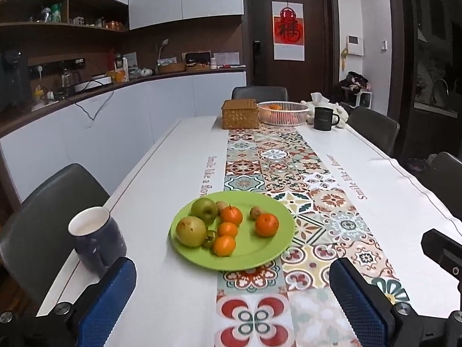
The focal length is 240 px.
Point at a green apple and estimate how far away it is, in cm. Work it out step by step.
Position in the image: (205, 209)
Endpoints: (193, 202), (216, 217)
Size in the image = sqrt((216 - 193)^2 + (217 - 202)^2) = 27 px
Actual size: about 4.9 cm
Depth = focal length * actual size / size in the image = 240 * 4.9 / 27 = 43.6 cm
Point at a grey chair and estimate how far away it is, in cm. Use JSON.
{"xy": [44, 216], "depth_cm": 38.7}
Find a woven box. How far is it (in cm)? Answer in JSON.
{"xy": [240, 114], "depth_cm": 98.1}
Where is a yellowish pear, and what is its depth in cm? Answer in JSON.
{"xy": [190, 231], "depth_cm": 36.1}
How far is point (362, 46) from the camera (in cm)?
184.0
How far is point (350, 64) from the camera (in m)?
1.979
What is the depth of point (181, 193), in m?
0.561
